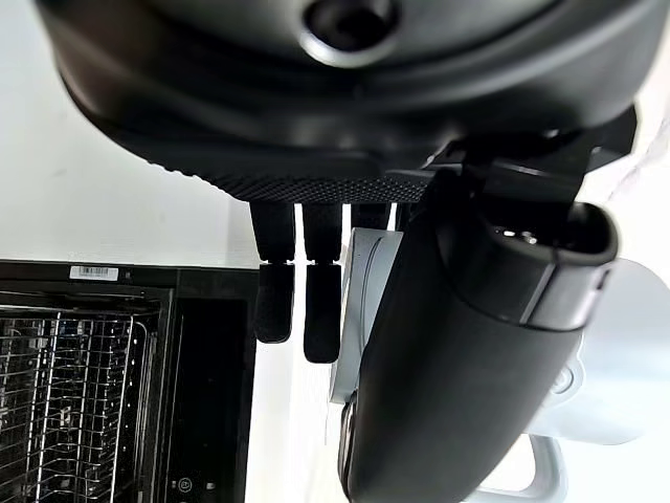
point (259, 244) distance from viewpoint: 14 cm
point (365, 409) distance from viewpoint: 9 cm
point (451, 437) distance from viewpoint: 8 cm
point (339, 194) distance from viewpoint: 9 cm
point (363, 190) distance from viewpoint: 9 cm
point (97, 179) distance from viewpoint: 39 cm
